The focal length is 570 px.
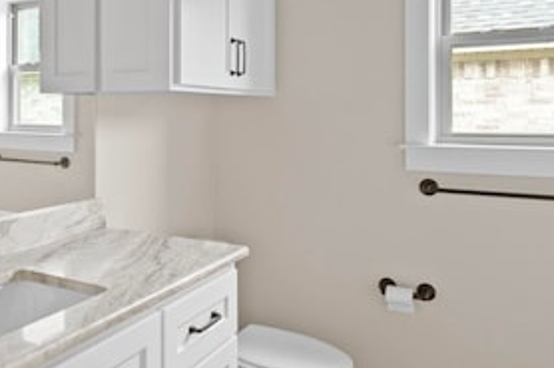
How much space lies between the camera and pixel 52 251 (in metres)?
1.64

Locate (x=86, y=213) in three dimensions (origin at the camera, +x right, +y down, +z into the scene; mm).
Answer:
(-644, 105, 1867)

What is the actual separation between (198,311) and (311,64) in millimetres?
1302

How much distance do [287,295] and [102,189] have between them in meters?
1.05

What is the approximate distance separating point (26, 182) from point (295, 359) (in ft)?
3.85

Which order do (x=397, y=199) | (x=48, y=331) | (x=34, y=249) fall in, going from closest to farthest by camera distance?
(x=48, y=331)
(x=34, y=249)
(x=397, y=199)

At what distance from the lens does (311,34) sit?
8.09 feet

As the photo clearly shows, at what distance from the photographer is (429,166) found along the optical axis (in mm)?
2358

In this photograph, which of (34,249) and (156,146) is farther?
(156,146)

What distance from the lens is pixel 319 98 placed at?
2.49m

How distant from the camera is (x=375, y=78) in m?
2.40

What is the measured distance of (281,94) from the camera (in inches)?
100

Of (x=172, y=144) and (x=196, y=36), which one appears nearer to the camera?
(x=196, y=36)

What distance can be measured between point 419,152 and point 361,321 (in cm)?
74

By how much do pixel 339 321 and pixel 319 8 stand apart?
131 centimetres

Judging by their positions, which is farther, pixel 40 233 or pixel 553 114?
pixel 553 114

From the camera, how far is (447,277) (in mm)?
2420

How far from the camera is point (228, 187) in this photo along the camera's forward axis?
2703 mm

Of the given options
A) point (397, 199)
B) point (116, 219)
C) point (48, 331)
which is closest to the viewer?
point (48, 331)

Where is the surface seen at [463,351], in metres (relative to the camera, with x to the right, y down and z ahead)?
(0.65, 0.60, 2.44)

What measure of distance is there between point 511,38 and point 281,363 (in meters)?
1.44

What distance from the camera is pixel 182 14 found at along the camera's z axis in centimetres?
173

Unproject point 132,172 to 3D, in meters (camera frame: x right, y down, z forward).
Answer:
(-0.55, -0.04, 2.11)
